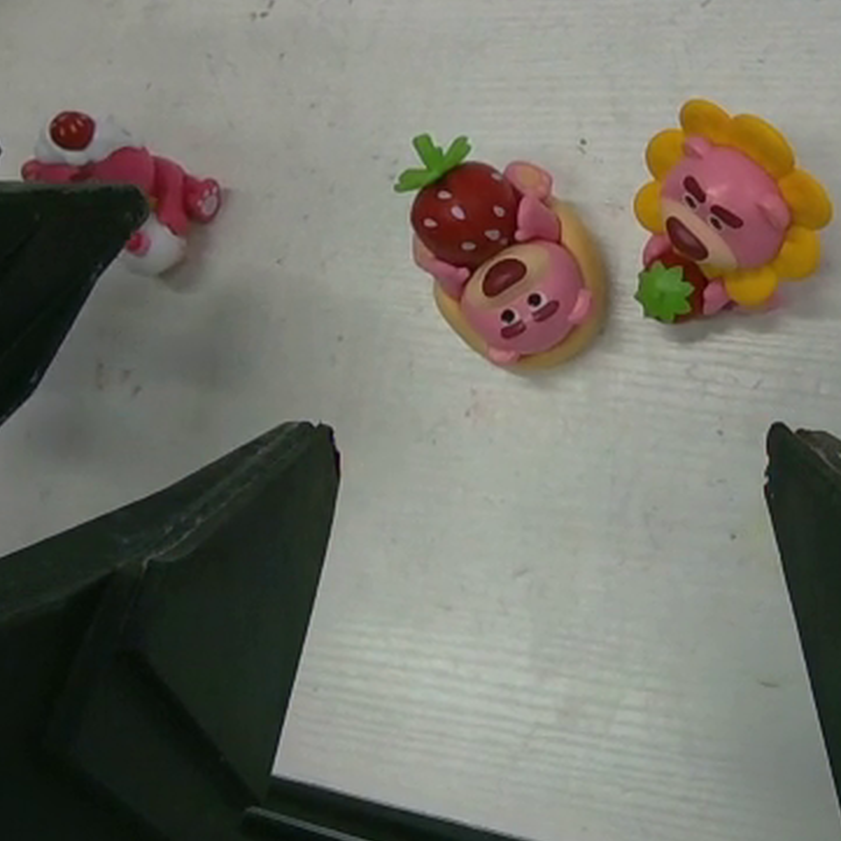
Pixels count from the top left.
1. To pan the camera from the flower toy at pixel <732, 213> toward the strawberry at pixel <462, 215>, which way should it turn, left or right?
left
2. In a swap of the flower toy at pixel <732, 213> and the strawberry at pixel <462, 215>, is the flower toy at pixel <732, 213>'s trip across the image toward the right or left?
left
